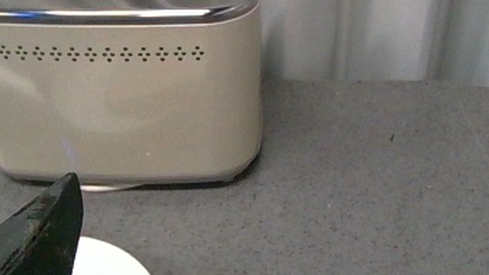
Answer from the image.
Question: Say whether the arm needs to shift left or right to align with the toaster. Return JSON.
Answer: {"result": "left"}

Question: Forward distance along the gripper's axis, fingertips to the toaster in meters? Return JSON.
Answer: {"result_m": 0.288}

